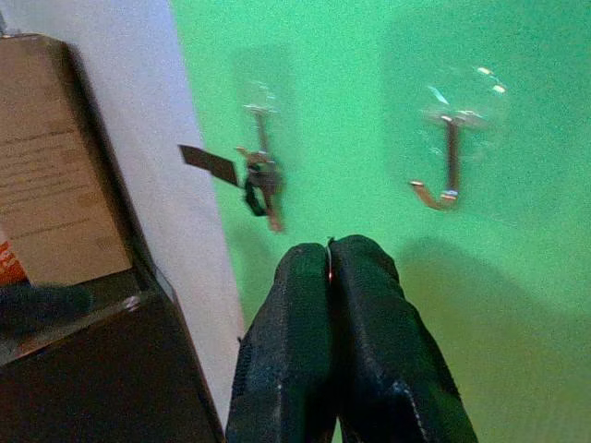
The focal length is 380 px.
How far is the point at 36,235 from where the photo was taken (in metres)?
0.617

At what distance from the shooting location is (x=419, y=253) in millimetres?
120

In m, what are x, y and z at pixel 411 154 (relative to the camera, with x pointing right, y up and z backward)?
(0.035, 0.019, -0.112)

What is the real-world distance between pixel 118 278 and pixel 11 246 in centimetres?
17.3

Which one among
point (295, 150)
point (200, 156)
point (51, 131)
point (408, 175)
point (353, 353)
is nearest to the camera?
point (353, 353)

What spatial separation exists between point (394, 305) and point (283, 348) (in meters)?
0.022

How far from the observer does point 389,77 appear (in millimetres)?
111

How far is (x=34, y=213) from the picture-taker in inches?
23.77

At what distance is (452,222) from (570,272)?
30 millimetres

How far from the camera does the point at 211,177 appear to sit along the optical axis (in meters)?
0.280

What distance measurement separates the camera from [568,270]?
8.8 cm

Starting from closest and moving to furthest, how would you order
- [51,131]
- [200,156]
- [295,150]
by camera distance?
[295,150]
[200,156]
[51,131]

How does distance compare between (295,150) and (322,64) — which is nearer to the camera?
(322,64)

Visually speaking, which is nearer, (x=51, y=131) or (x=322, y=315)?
(x=322, y=315)

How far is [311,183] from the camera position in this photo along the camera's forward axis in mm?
165

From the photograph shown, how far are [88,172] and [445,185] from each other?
63.8 centimetres

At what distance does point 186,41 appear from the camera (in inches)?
9.20

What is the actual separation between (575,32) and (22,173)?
2.281ft

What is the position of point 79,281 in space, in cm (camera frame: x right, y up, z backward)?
(-38.8, -11.7, -66.9)

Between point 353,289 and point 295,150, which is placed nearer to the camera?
point 353,289

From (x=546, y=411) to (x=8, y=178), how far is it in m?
0.704

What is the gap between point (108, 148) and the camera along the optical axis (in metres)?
0.683

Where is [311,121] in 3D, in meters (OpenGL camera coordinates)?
(0.007, 0.038, -0.150)
